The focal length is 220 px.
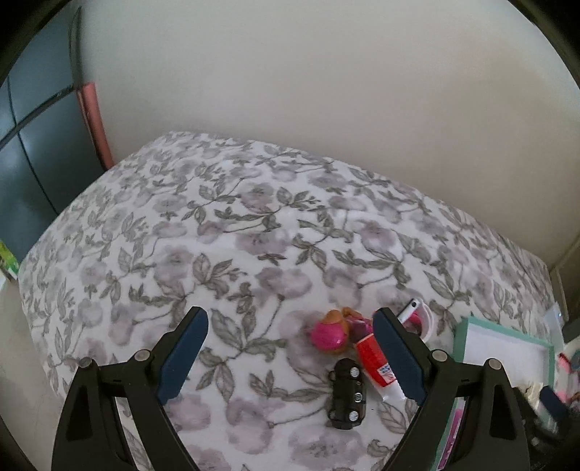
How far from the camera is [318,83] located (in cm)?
38.9

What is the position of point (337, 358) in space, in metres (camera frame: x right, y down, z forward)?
(0.052, 0.118, 0.216)

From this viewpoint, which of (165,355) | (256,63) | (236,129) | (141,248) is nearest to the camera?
(165,355)

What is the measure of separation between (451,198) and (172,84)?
891 mm

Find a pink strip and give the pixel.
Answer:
(95, 123)

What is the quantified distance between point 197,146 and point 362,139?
0.420 m

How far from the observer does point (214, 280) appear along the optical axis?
0.272 metres

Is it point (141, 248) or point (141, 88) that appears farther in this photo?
point (141, 88)

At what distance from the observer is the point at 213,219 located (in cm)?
34.4

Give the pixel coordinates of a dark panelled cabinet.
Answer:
(33,152)

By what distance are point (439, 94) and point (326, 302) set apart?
17.70 inches

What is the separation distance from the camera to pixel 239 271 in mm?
280

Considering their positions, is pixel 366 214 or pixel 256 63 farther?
pixel 256 63

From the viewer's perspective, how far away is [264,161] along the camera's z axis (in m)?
0.458

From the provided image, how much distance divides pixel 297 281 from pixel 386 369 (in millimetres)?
150

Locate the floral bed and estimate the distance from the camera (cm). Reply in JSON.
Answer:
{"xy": [225, 232], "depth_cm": 32.3}

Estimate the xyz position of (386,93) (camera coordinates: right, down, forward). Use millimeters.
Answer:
(200, -318, 341)

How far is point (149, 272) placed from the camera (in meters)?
0.274

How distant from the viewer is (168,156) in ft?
1.615

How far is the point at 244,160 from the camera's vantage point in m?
0.459
